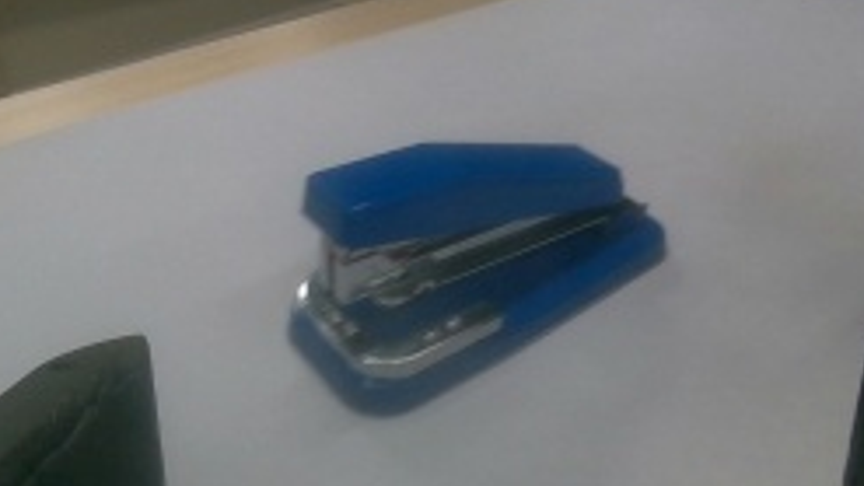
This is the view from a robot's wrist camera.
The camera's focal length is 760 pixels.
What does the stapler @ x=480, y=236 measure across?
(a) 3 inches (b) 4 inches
a
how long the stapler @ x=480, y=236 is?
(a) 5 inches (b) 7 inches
a
